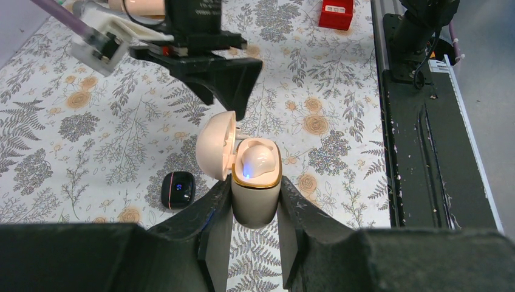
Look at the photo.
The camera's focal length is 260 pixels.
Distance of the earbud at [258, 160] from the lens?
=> Looks like 11.3 centimetres.
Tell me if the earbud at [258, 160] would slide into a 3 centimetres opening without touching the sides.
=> Yes
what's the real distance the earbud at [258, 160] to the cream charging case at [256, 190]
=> It comes to 1.3 centimetres.
